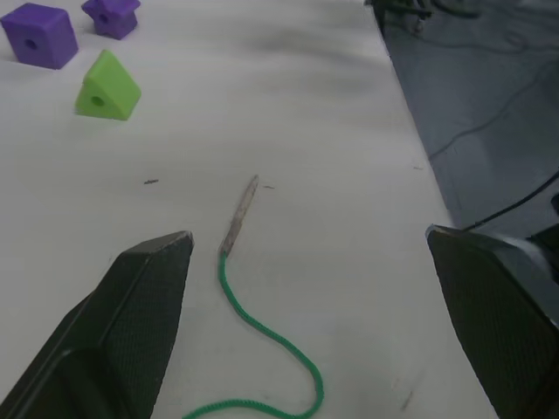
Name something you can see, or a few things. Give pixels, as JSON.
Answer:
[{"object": "lace", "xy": [276, 336]}]

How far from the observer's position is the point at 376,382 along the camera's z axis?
13.2 centimetres

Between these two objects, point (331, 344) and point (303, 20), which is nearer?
point (331, 344)

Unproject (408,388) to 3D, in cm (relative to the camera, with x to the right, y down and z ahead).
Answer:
(5.0, 7.0, 13.1)

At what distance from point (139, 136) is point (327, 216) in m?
0.120

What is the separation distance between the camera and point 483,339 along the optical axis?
0.242ft

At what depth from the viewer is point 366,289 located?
15.7cm

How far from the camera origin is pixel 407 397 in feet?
0.423

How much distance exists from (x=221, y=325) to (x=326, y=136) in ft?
0.454

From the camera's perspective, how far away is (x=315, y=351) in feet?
0.450

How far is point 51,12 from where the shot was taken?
0.720ft

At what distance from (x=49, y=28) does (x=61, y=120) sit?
0.063 meters

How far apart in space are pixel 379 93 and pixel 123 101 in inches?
7.31

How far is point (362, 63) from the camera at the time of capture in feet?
0.968

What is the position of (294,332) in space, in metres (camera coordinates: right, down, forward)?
(0.006, 0.051, 0.141)

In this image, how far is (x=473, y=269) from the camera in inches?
3.05

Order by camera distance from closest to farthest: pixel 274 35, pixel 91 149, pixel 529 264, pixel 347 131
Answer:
pixel 529 264 < pixel 91 149 < pixel 347 131 < pixel 274 35

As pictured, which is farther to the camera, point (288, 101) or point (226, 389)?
point (288, 101)
